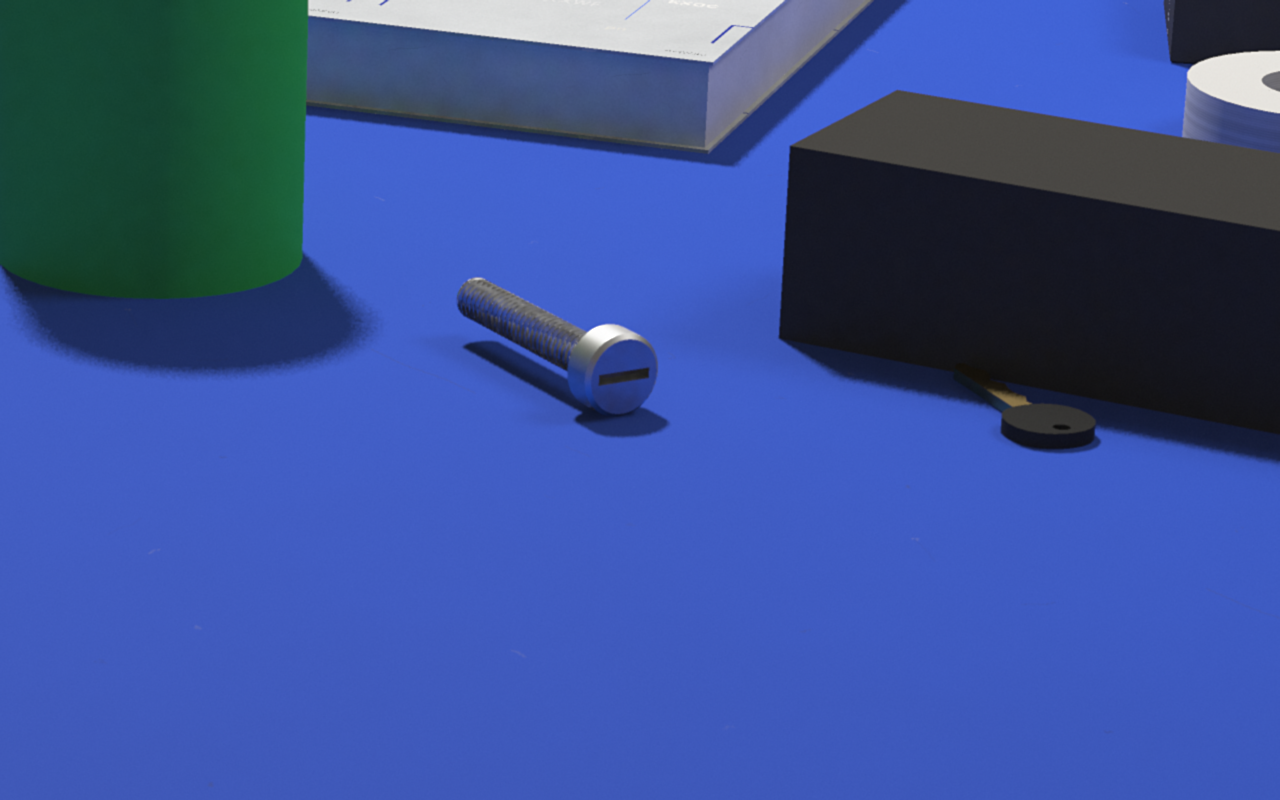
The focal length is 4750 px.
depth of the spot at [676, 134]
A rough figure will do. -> Roughly 49 in from the viewpoint.
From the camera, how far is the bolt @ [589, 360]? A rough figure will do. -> Depth: 40 in.
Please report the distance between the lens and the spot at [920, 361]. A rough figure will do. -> The spot at [920, 361] sits about 42 in away.
